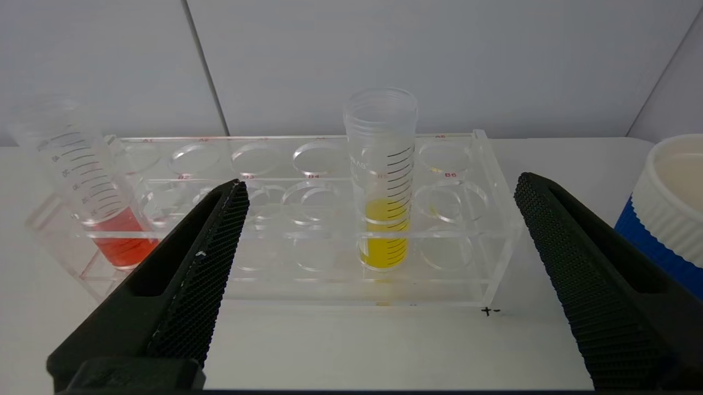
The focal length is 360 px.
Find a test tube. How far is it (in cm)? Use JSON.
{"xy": [379, 108], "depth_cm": 14.7}
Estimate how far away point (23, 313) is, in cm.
21.7
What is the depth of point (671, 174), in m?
0.171
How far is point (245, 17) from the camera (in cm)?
27.9
